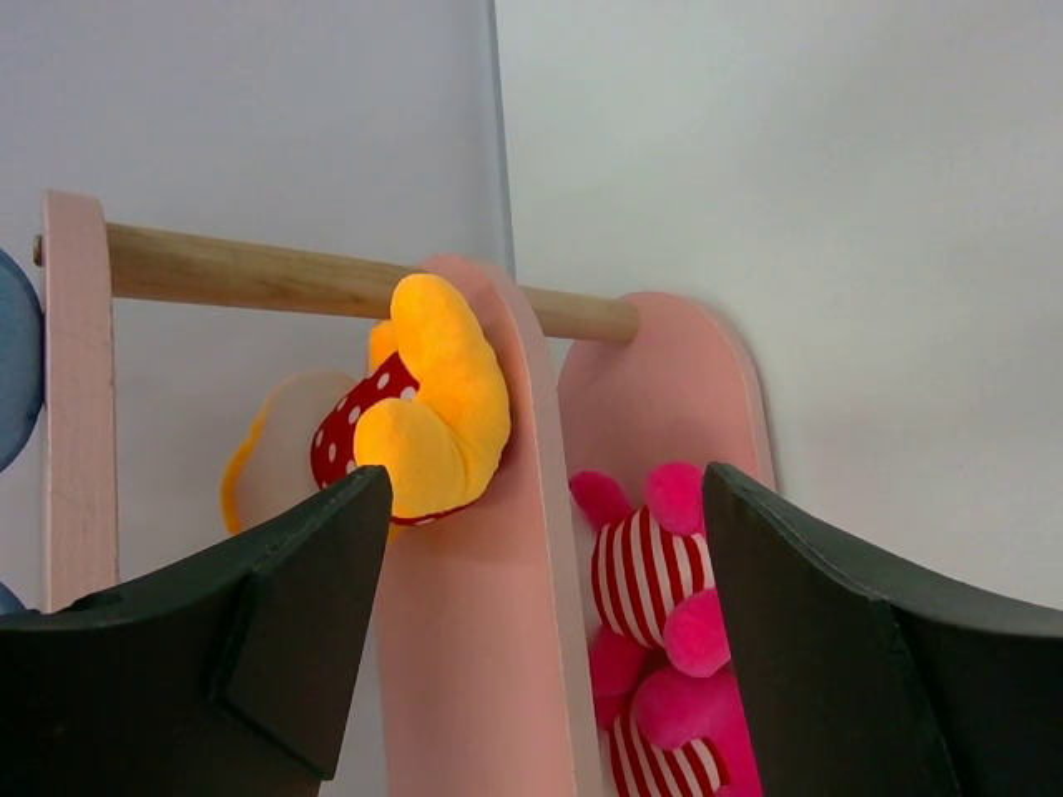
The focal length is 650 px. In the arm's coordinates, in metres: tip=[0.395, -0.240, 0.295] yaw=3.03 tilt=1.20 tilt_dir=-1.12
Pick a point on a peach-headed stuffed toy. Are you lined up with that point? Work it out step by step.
Peach-headed stuffed toy: pixel (426, 415)
Spot straight below the gripper: (1006, 453)
Offset right in the image ≈ -0.099 m
Offset up in the image ≈ 0.017 m
Image right, in the arm's axes = (cos(yaw), sin(yaw)) = (cos(3.03), sin(3.03)) = (-0.994, 0.111)
Image up, in the arm's axes = (-sin(yaw), cos(yaw)) = (-0.111, -0.994)
Move = offset right * image right + offset up * image up = -0.099 * (-0.994, 0.111) + 0.017 * (-0.111, -0.994) = (0.097, -0.028) m
Target = tip + move = (0.395, -0.240) + (0.097, -0.028) = (0.492, -0.268) m
Length of the move = sqrt(0.097^2 + (-0.028)^2) = 0.101 m
Lined up (within 0.02 m)? 0.101 >= 0.02, so no
